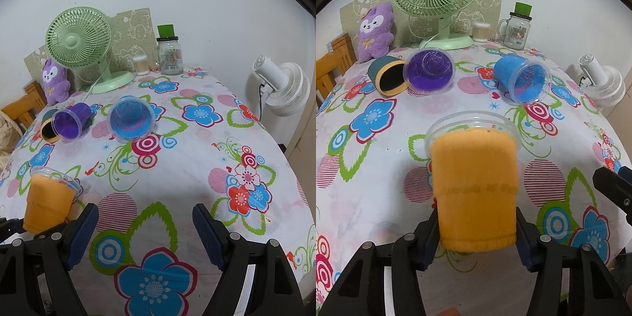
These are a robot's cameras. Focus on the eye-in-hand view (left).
camera to the blue cup at column 130, row 119 distance pls 28.1cm
Which sits further from the lens, the orange cup at column 49, row 199 or the cotton-swab box at column 141, row 64? the cotton-swab box
For the blue cup at column 130, row 119, is its width over 20cm? Return a boolean. false
Of the two, the purple plush at column 55, row 80 and the green fan at column 88, row 49, which is closest to the camera? the green fan
